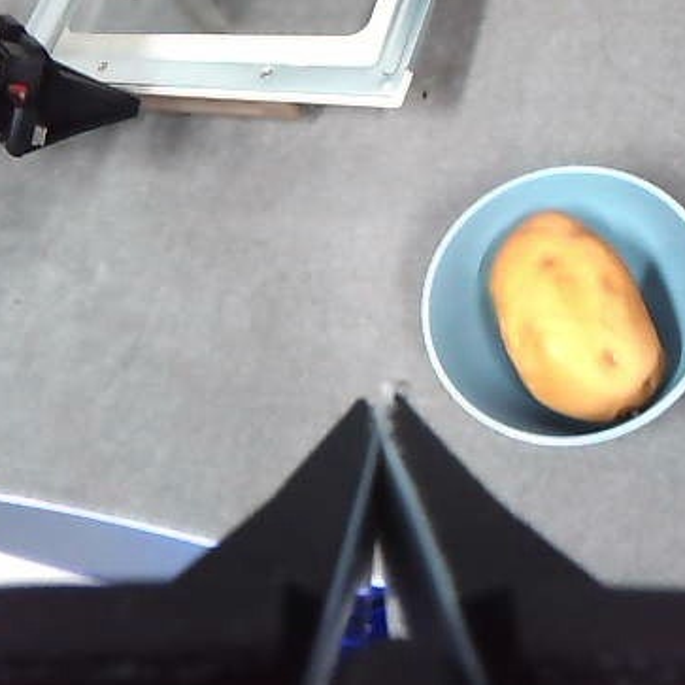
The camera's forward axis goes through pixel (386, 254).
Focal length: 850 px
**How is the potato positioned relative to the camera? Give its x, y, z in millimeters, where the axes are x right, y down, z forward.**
(76, 28, 342)

